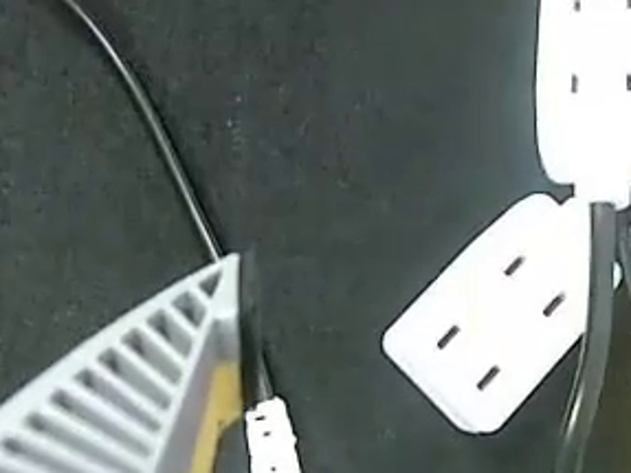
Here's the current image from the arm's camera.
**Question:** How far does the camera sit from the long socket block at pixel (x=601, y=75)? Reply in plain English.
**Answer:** 22.5 cm from the camera.

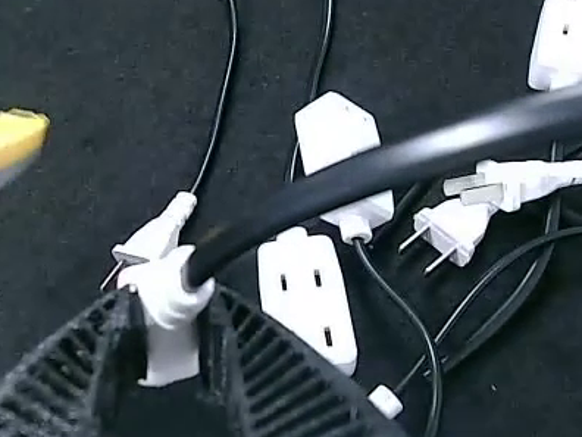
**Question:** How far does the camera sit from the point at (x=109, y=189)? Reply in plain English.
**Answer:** 27.1 cm from the camera.

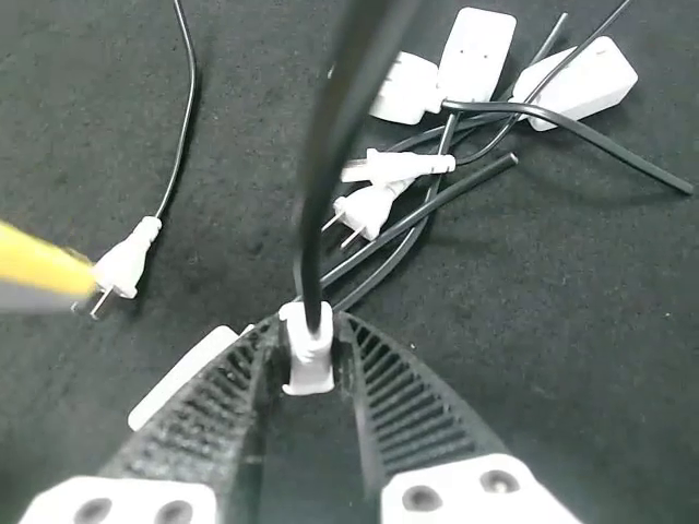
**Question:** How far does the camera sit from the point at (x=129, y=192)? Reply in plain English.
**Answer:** 23.7 cm from the camera.

